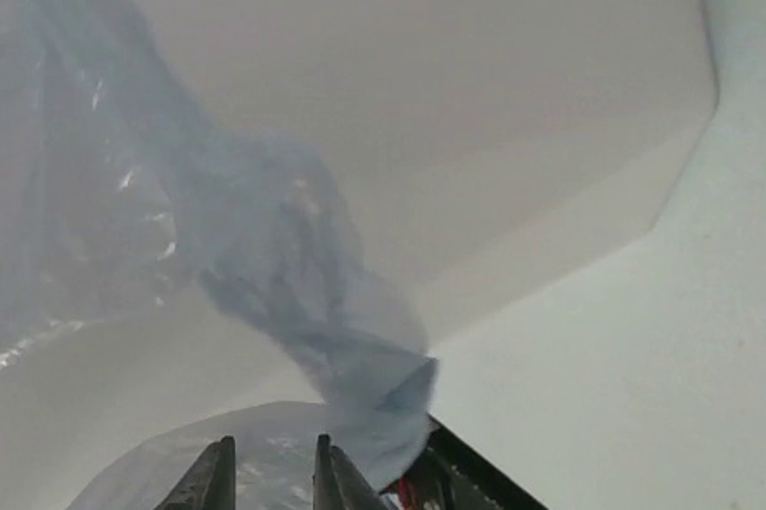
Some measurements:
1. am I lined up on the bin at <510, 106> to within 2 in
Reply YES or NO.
NO.
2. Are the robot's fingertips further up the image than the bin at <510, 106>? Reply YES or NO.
NO.
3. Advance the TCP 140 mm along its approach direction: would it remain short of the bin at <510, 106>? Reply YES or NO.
NO.
